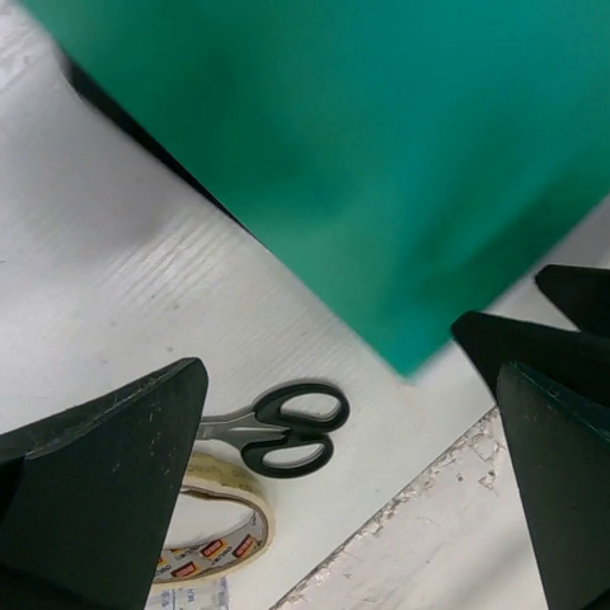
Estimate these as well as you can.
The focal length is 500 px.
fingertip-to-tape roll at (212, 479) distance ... 12.2 cm
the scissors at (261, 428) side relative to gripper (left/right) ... left
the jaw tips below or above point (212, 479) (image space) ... above
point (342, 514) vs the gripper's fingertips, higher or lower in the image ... lower
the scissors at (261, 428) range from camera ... 24.6 cm
